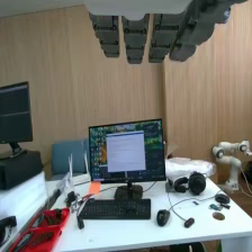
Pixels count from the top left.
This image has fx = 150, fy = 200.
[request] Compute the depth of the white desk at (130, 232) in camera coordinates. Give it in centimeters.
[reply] 80.1 cm
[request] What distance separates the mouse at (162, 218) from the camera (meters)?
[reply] 0.820 m
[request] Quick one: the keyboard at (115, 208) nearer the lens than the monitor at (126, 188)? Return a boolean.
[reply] true
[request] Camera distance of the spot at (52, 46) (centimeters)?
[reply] 282.3 cm
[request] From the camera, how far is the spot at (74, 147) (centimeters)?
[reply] 258.9 cm
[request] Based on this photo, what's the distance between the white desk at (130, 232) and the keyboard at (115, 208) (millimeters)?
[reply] 192 mm
